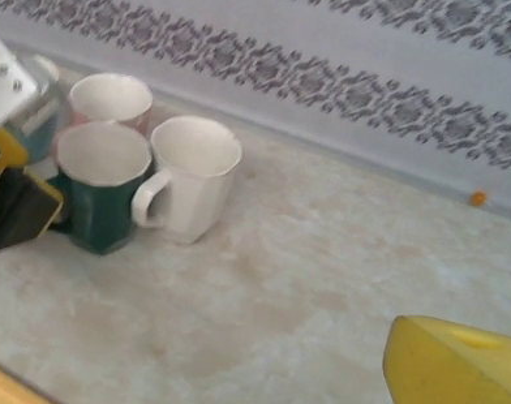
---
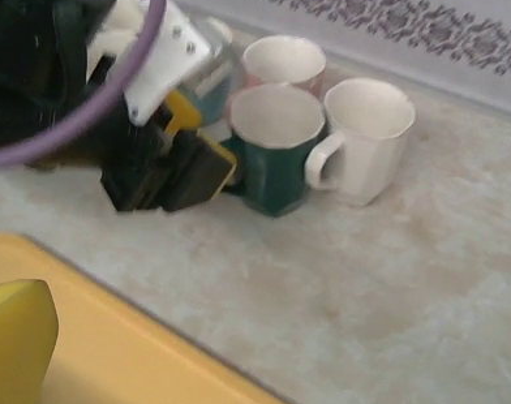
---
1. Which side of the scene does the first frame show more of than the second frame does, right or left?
right
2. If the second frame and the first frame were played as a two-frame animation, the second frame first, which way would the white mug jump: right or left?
left
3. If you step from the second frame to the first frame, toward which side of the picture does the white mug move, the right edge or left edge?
left edge
